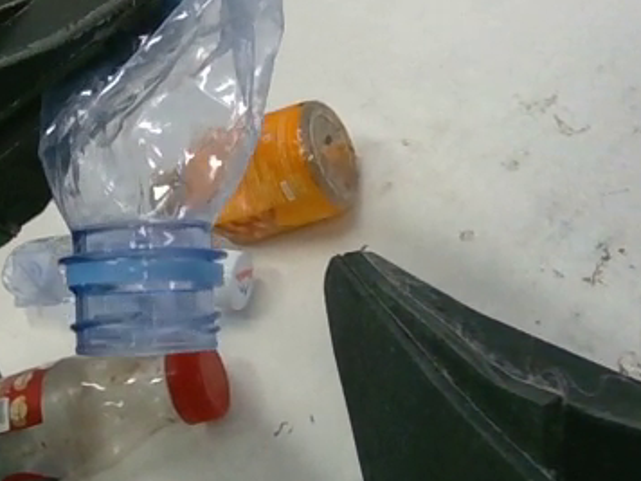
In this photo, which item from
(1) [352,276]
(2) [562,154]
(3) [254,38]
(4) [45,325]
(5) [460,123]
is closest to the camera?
(1) [352,276]

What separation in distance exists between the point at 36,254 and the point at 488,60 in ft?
0.969

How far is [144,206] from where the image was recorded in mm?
155

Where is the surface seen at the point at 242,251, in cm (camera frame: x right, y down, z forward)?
(-4.6, 0.6, 46.1)

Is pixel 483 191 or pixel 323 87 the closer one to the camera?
pixel 483 191

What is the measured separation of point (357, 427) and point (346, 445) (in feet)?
0.784

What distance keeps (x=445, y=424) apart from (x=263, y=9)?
0.095 meters

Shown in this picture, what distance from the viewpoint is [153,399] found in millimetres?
387

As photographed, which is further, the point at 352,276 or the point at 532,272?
the point at 532,272

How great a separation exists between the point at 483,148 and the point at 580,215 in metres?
0.067

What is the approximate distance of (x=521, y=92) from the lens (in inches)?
17.69

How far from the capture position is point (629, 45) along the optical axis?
439 mm

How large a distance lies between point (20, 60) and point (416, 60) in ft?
1.193

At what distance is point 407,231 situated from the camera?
42.5 centimetres

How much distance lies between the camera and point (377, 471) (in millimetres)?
128

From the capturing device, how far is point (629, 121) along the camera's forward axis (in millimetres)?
411

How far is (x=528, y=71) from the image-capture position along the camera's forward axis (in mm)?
456

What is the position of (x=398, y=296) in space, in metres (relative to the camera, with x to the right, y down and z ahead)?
(0.011, 0.008, 0.120)

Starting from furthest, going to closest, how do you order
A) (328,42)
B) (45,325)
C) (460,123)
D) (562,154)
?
(328,42) → (45,325) → (460,123) → (562,154)

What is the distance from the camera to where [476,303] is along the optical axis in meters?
0.387

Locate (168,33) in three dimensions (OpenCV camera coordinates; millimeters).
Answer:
(-32, -44, 162)

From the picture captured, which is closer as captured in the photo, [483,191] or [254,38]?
[254,38]

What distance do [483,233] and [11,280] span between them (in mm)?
285
